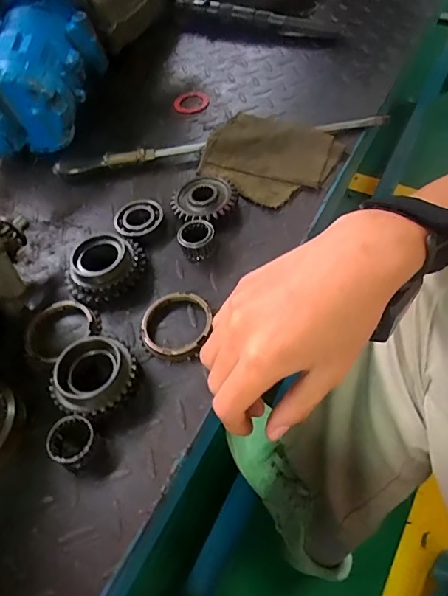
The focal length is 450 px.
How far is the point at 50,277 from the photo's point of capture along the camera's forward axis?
1.439 ft

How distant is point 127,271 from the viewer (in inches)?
16.13

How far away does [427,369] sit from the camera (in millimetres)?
385

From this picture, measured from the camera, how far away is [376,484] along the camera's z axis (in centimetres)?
49.9

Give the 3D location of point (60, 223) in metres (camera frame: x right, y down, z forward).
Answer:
(-0.175, -0.081, 0.480)

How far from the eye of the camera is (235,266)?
1.349 ft

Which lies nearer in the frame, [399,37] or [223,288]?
[223,288]

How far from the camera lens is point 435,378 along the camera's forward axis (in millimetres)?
380

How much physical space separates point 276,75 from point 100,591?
0.594m

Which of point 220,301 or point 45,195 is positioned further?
point 45,195

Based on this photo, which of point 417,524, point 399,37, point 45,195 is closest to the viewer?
point 45,195

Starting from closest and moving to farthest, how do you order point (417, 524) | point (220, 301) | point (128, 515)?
point (128, 515)
point (220, 301)
point (417, 524)

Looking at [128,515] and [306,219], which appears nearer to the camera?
[128,515]

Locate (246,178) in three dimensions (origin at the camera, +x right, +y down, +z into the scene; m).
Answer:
(0.025, -0.129, 0.473)

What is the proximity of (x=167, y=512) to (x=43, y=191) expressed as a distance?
38.2 cm

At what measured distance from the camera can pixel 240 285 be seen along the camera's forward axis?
29.2 centimetres

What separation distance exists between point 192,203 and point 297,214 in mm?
106

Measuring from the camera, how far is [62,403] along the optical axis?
33.8 cm

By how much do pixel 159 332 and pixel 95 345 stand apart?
2.21 inches

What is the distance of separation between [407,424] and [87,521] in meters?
0.295

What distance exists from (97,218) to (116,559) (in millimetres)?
318

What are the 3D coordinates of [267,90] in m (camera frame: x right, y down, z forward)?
(0.058, -0.276, 0.577)

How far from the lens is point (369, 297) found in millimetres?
255
